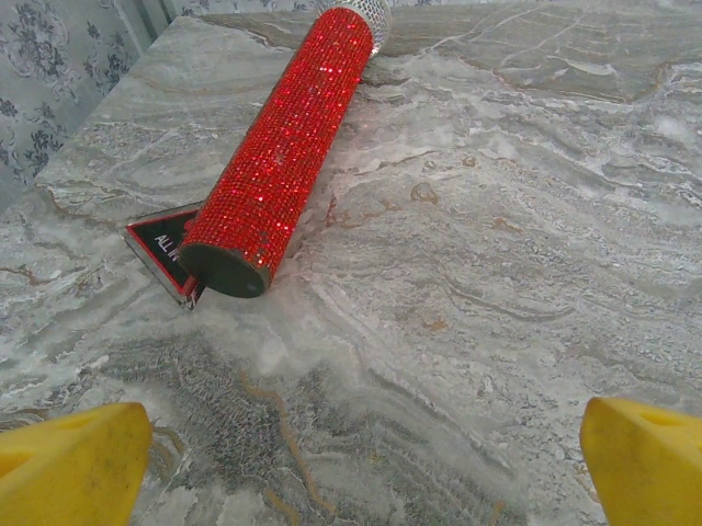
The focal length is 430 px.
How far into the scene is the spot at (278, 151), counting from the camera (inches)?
7.6 inches

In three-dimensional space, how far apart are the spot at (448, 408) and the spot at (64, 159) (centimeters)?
27.4 centimeters

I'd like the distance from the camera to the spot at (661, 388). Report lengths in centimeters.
14.8 centimeters

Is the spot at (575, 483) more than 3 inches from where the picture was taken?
yes

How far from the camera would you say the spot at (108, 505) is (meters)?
0.080 meters

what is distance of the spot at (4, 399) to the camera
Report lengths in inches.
6.8 inches

